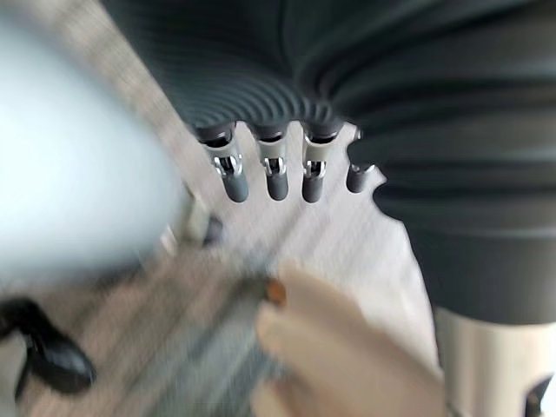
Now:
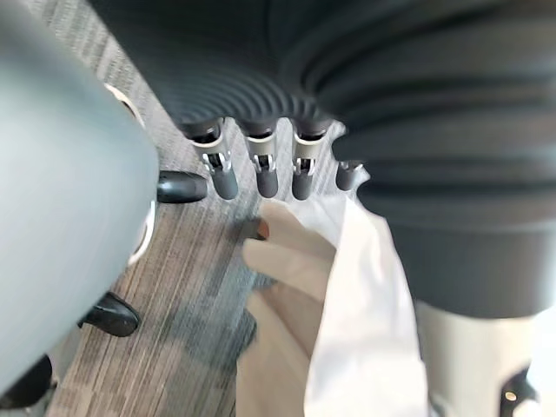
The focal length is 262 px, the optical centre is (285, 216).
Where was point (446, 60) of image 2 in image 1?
on the gripper
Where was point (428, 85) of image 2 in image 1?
on the gripper
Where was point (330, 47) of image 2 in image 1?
on the gripper
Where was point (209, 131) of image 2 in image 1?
on the gripper
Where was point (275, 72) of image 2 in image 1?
on the gripper
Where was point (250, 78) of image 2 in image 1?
on the gripper
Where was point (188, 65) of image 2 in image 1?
on the gripper
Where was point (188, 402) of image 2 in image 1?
out of view
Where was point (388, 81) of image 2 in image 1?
on the gripper
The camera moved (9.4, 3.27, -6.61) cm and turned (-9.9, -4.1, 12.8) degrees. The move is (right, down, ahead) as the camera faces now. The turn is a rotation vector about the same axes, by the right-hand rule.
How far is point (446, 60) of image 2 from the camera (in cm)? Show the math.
Match in image 1: it moves with the camera, so can't triangulate
Estimated depth: about 4.5 cm
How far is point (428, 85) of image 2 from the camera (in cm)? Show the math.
Match in image 1: it moves with the camera, so can't triangulate
Estimated depth: about 4.8 cm
